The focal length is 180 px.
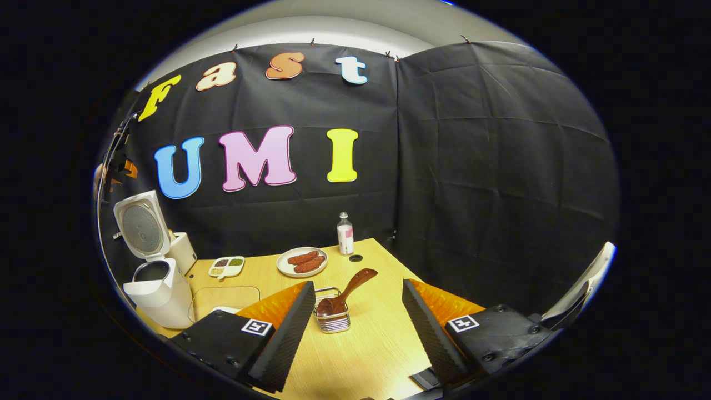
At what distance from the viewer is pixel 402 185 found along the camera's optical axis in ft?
3.365

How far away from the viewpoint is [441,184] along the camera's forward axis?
31.92 inches

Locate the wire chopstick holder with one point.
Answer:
(333, 319)

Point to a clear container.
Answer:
[225,297]

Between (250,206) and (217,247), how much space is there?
12.41 inches

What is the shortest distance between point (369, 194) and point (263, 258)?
26.21 inches

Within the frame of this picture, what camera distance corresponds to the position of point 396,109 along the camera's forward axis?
99.4cm

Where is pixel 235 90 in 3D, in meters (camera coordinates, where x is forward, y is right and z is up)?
(0.531, -0.591, 0.631)

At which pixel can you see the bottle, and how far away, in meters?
(345, 233), 0.672 meters

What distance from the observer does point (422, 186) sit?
90.7 centimetres

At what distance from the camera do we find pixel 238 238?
27.99 inches

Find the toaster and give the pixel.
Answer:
(183, 253)

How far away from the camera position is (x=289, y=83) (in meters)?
0.667

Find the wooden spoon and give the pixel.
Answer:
(345,291)

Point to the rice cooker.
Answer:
[158,289]

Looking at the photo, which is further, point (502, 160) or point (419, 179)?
point (419, 179)

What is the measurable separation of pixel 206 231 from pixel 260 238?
299mm

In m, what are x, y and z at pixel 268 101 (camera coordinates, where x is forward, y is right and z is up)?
(0.640, -0.428, 0.565)

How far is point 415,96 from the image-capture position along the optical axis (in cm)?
83.2

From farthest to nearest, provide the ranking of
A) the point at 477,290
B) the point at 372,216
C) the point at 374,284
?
the point at 372,216 → the point at 477,290 → the point at 374,284

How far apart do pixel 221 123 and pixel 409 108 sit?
1025 millimetres

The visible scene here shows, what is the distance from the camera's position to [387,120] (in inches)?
38.62

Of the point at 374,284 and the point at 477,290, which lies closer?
the point at 374,284
